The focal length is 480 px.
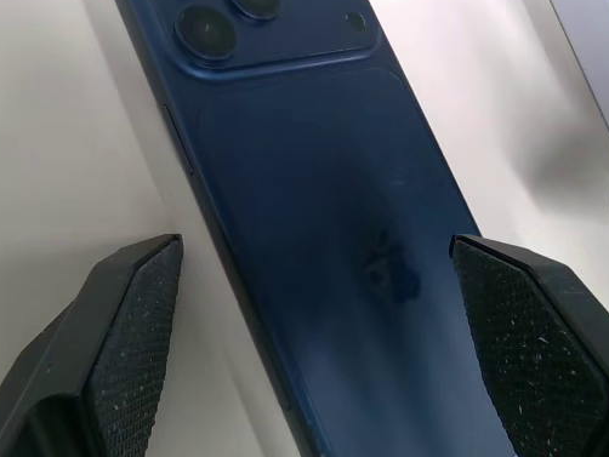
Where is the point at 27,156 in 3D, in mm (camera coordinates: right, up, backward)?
(-57, 15, -94)

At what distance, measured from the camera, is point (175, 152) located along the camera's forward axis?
0.11 meters

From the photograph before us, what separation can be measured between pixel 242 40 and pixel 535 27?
170mm

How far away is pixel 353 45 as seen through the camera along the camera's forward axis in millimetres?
135

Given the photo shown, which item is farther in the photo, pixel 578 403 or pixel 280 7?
pixel 280 7

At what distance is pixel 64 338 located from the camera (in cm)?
6.2

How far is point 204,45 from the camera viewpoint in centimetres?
10.7

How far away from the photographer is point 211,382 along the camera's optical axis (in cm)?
10.0

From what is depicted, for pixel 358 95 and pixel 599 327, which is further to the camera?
pixel 358 95

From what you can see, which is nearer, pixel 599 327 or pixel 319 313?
pixel 599 327

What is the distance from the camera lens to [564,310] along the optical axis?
0.07 m

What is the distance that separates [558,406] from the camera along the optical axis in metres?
0.07

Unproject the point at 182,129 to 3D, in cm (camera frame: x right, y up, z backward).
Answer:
(-2.7, 2.2, -10.2)

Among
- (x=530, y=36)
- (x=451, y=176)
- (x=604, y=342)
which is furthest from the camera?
(x=530, y=36)

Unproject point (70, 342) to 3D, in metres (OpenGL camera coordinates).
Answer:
(-0.031, -0.015, -0.062)

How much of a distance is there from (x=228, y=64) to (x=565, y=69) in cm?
18.5

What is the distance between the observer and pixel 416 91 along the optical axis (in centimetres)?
16.3

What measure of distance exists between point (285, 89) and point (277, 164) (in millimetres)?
22

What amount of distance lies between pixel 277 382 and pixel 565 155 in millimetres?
167

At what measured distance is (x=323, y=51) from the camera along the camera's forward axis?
5.05 inches

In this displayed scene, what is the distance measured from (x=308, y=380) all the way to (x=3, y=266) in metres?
0.06

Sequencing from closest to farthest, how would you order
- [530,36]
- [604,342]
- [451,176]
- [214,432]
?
[604,342], [214,432], [451,176], [530,36]

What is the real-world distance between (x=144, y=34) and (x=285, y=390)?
8.4 cm
